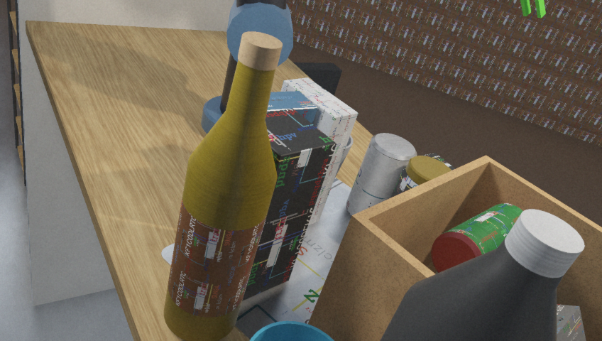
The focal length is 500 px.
**Question:** Could you figure out which of the can located at x=379, y=171 and the spot at pixel x=217, y=268 is farther away?
**Answer:** The farther one is the can located at x=379, y=171.

**Question:** Tell me the distance from the camera to the bottle located at x=225, y=203.
**Answer:** Estimated at 15.6 inches.

**Question:** Of the spot at pixel x=294, y=279 and the spot at pixel x=44, y=101, which sits deeper in the scene?
**Answer:** The spot at pixel x=44, y=101 is further.

**Question:** In terms of distance from the camera, by what margin does the spot at pixel x=165, y=52 exceed the spot at pixel x=258, y=273?
**Answer:** Roughly 19.7 inches farther from the camera.

